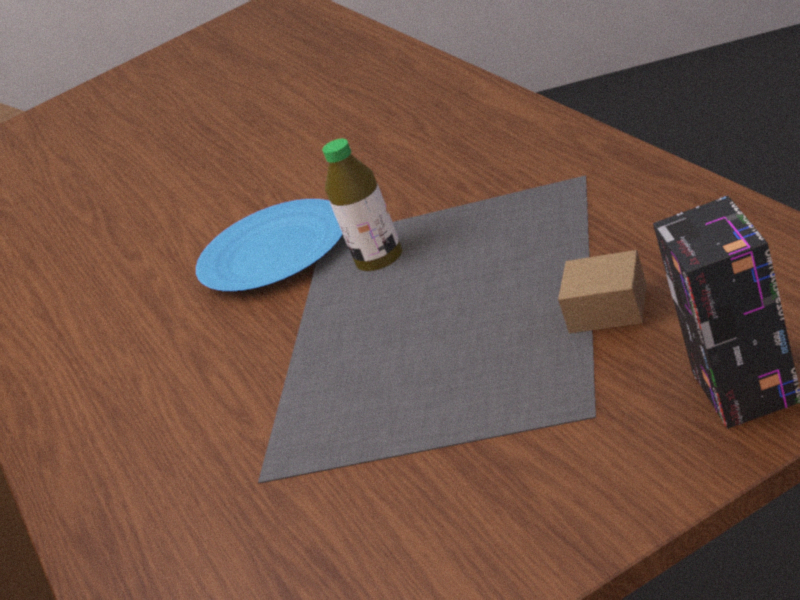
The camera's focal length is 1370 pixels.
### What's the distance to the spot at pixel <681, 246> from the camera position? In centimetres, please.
112

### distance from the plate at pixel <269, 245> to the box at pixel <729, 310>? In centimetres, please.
75

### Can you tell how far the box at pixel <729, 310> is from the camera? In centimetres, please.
111

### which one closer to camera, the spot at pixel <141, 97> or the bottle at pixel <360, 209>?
bottle at pixel <360, 209>

